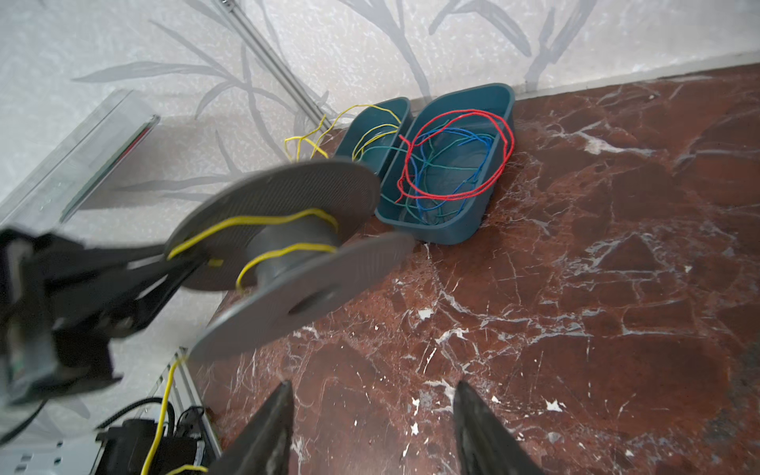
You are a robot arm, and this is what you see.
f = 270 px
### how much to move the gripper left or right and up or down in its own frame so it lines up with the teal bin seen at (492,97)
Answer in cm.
The in-plane displacement from the gripper axis to the teal bin seen at (492,97) amounts to 19.3cm right and 8.5cm up.

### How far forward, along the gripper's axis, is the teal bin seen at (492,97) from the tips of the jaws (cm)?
The forward offset of the teal bin seen at (492,97) from the gripper's fingertips along the gripper's pointing direction is 39.6cm.

